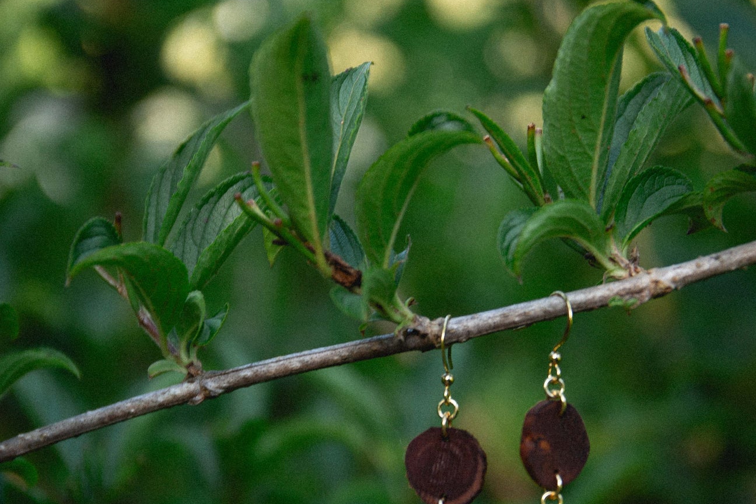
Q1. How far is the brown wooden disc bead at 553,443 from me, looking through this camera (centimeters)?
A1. 18.8 centimeters

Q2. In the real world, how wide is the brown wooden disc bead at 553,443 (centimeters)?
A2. 1.1 centimeters

